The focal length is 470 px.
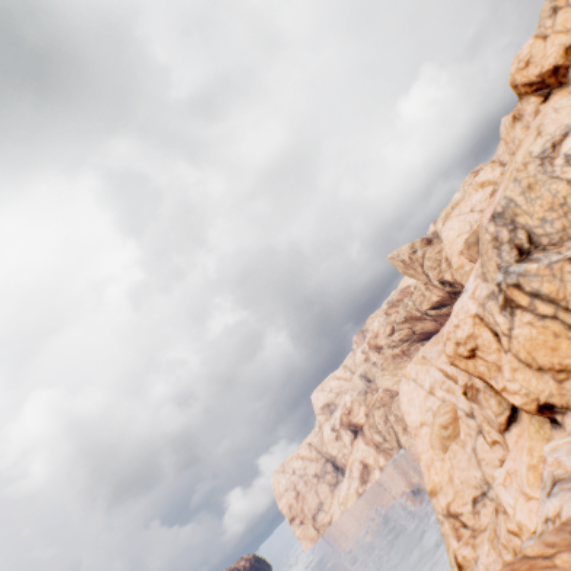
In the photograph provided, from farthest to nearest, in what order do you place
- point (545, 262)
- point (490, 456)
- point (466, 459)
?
point (466, 459) > point (490, 456) > point (545, 262)

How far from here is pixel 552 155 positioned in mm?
25761

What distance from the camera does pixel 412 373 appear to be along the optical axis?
58.4m

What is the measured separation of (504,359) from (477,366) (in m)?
4.08

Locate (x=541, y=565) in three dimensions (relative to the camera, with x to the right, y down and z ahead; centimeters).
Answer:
(588, 635, 1084)

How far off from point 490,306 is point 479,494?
98.8ft

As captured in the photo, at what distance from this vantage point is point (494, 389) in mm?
36002

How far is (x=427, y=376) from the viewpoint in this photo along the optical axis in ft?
183

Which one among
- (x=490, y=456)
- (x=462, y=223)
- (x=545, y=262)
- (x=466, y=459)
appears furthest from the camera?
(x=462, y=223)

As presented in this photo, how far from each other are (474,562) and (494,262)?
111 ft

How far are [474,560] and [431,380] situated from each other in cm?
1782

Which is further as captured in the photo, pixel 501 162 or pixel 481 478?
pixel 501 162

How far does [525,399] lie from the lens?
98.4 feet

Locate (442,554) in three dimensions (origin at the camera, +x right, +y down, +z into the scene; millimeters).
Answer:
(21179, 35493, 63540)

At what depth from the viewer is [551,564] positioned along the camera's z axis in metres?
10.7

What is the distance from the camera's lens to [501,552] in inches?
1320

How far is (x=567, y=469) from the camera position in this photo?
47.8ft

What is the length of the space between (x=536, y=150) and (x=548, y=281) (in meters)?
7.74

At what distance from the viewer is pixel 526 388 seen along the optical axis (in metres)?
29.6

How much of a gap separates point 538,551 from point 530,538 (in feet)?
14.7

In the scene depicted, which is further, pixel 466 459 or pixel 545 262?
pixel 466 459

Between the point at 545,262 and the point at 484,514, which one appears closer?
the point at 545,262

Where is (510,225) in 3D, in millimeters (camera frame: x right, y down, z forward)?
(14215, -3874, 28642)
